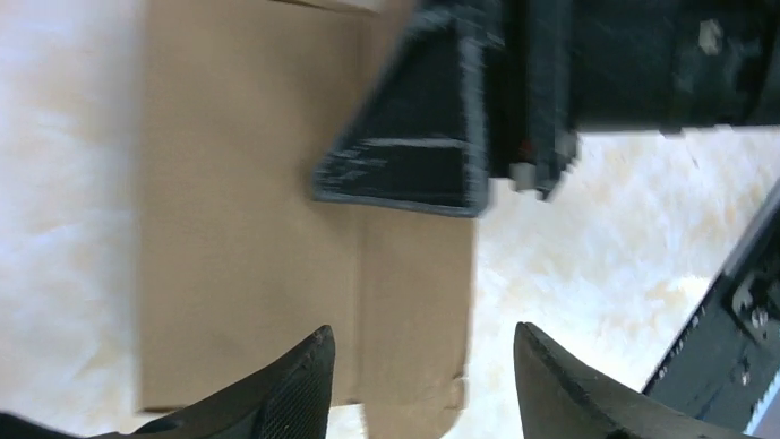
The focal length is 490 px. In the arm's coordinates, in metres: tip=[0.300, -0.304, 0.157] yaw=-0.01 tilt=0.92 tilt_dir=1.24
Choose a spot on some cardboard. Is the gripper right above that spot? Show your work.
Cardboard: pixel (267, 265)
Going straight down, the gripper lands at: (360, 311)
Offset right in the picture ~ -0.039 m
Offset up in the picture ~ 0.021 m
Picture right, in the arm's axes = (cos(yaw), sin(yaw)) = (cos(-0.01), sin(-0.01)) = (1.000, -0.010)
Picture up, in the arm's axes = (-sin(yaw), cos(yaw)) = (0.010, 1.000)
Move = offset right * picture right + offset up * picture up = -0.039 * (1.000, -0.010) + 0.021 * (0.010, 1.000) = (-0.039, 0.021) m
Target = tip + move = (0.300, -0.304) + (-0.039, 0.021) = (0.261, -0.283) m
Length of the move = sqrt((-0.039)**2 + 0.021**2) = 0.044 m
Lined up (within 0.02 m)? 0.044 >= 0.02, so no
